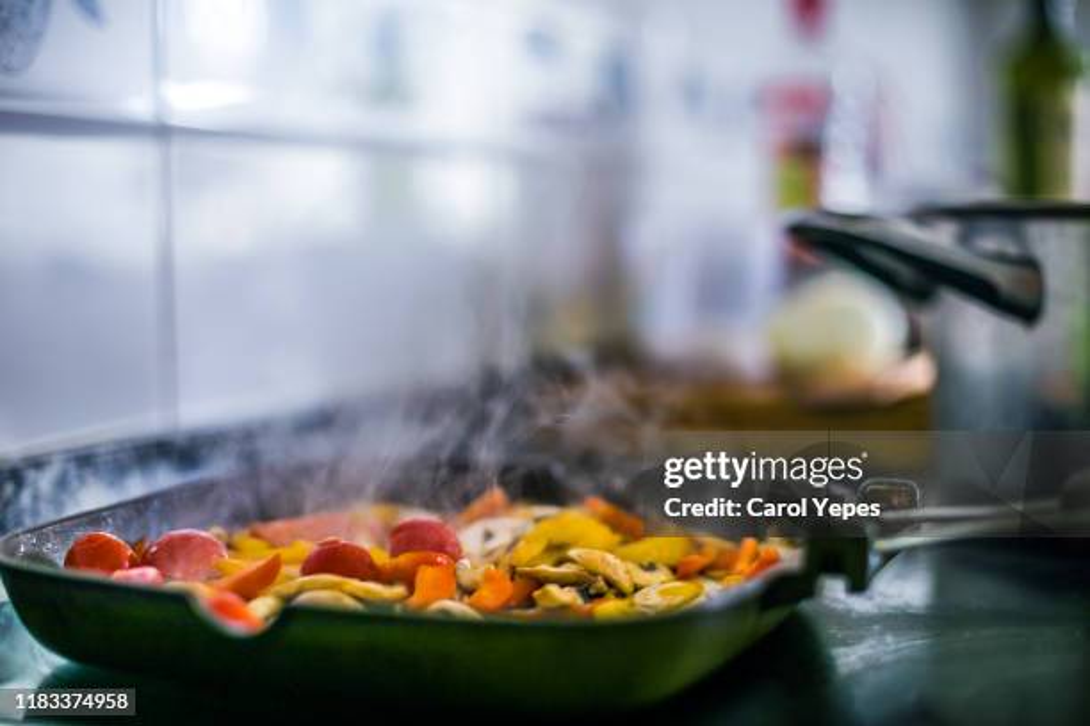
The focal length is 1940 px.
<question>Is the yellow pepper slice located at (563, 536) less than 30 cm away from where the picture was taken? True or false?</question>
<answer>False</answer>
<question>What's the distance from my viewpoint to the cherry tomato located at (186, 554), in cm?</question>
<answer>67.4 cm</answer>
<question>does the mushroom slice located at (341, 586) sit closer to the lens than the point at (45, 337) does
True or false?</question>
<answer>True</answer>
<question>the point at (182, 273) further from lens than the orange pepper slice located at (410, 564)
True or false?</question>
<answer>True</answer>
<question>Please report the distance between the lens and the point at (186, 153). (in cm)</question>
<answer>102.2 cm</answer>
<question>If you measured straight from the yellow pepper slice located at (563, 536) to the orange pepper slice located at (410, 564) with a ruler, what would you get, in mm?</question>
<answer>71 mm</answer>
